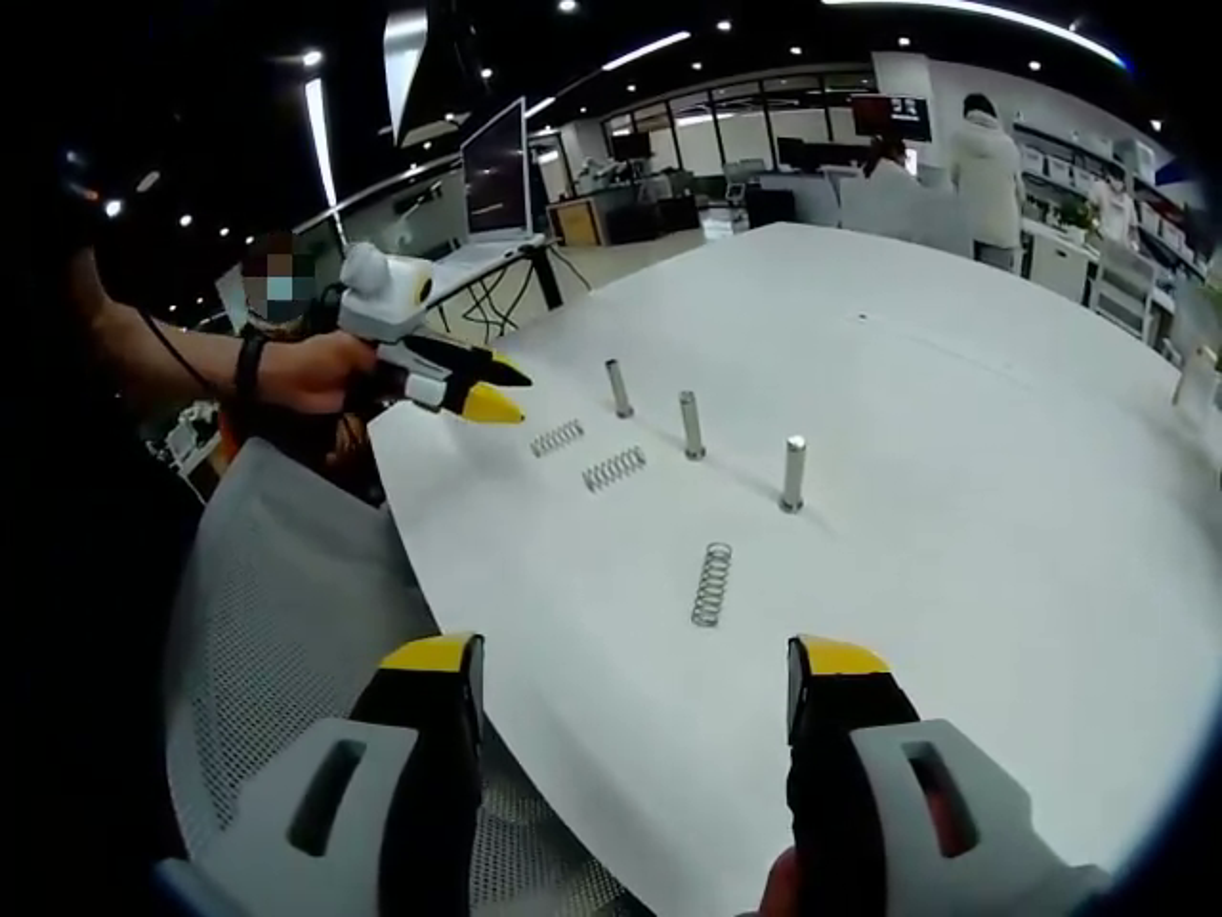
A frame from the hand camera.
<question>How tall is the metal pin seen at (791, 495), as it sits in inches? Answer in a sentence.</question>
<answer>In this pose, the height of the metal pin seen at (791, 495) is 2.2 inches.</answer>
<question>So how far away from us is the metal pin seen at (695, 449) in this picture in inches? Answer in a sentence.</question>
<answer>Relative to the camera, the metal pin seen at (695, 449) sits at a depth of 12.6 inches.</answer>
